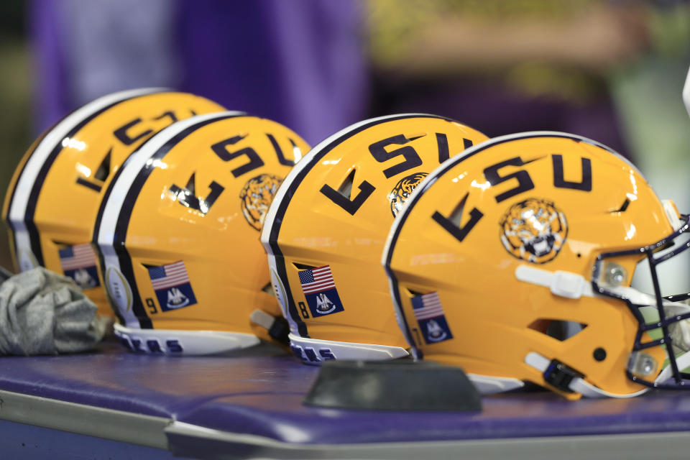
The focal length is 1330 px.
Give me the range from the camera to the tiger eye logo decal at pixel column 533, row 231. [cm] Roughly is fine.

~122 cm.

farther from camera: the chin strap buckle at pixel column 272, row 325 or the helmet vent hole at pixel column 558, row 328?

The chin strap buckle.

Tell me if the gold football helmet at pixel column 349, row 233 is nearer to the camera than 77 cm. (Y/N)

N.

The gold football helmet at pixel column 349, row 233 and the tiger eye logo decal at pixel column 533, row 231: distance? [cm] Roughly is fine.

~22 cm.

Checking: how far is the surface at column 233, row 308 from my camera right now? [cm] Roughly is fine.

~152 cm.

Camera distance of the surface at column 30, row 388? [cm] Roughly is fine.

~132 cm.

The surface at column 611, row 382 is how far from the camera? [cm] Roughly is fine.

~123 cm.

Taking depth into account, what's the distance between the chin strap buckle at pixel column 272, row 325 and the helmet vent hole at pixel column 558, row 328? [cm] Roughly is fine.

~38 cm.

